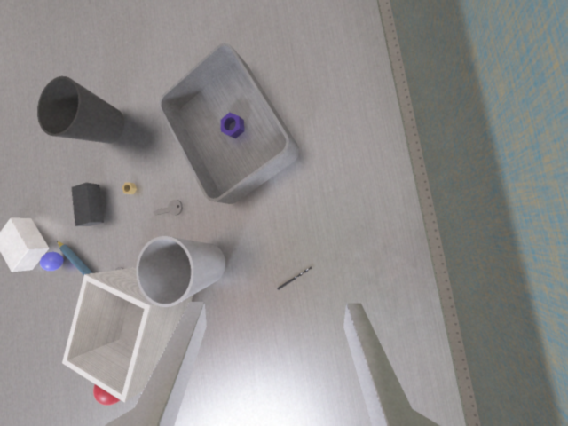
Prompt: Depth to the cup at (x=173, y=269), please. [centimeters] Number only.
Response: 37.0

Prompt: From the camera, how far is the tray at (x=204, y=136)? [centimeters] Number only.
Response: 40.1

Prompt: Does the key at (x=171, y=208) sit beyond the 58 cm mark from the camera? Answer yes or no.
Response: No.

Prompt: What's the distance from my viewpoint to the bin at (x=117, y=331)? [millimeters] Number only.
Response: 422

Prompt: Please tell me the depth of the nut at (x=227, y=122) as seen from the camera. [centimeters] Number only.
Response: 38.3

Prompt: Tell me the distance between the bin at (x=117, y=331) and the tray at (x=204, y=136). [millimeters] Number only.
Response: 291

